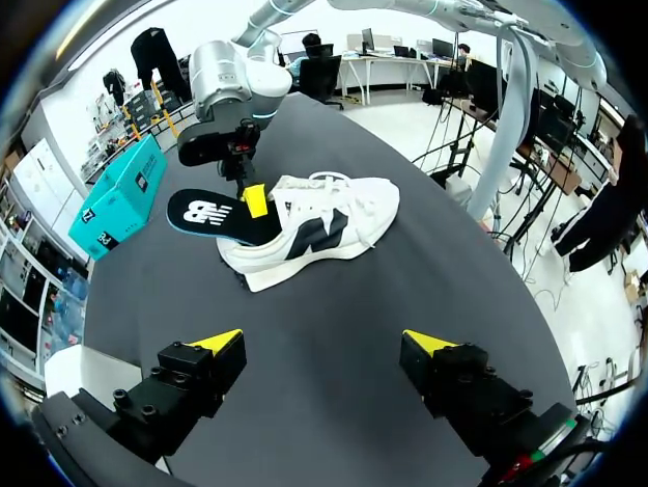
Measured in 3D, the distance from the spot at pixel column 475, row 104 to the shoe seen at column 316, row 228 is 1.134 m.
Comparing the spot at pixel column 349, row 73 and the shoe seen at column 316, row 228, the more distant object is the spot at pixel column 349, row 73.
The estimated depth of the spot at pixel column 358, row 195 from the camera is 0.304 m.
